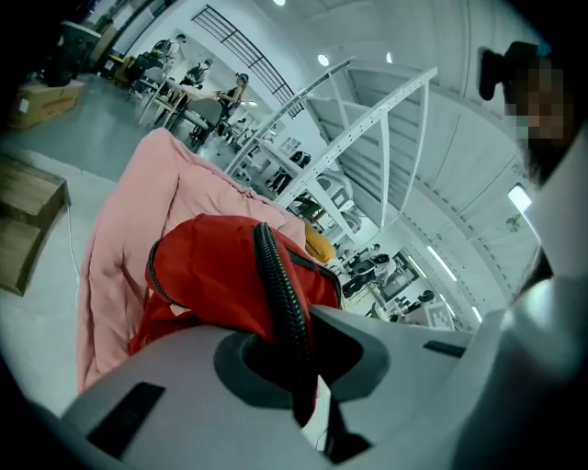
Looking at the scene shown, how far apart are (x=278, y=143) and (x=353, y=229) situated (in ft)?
14.73

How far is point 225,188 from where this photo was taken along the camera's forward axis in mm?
355

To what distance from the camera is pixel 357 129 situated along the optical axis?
39.7 centimetres

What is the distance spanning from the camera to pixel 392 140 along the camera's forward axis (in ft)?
2.94

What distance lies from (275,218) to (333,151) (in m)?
0.32

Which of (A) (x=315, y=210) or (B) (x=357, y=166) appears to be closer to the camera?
(B) (x=357, y=166)

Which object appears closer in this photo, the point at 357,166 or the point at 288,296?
the point at 288,296

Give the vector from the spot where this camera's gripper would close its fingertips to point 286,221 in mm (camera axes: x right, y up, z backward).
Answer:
(-39, 108, -432)

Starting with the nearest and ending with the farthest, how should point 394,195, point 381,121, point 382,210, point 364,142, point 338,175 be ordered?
point 381,121
point 364,142
point 338,175
point 382,210
point 394,195

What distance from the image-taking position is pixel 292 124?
4.52m

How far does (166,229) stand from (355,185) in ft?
5.25

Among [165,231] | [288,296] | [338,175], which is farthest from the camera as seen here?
[338,175]

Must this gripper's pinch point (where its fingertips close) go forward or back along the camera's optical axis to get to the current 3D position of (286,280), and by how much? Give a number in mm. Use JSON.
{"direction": "back", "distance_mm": 23}

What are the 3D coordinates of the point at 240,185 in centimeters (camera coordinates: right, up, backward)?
(-16.9, 15.7, -40.6)

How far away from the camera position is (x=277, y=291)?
0.271 feet

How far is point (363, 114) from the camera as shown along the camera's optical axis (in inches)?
15.02

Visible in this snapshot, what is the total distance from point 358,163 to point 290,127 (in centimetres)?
511.3

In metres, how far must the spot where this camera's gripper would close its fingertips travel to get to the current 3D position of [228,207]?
0.34

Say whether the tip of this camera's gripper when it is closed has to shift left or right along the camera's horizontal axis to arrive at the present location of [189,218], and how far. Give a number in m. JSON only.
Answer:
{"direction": "left", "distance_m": 0.284}

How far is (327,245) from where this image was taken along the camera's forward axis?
1.09m

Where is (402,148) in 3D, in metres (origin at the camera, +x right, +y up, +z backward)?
(0.897, 0.723, -0.857)

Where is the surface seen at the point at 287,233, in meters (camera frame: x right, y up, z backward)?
(-0.028, 0.008, -0.548)

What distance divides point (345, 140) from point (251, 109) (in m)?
6.12

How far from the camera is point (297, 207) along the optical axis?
1.83 meters

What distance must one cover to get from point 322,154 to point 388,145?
402mm

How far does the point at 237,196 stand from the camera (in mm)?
382
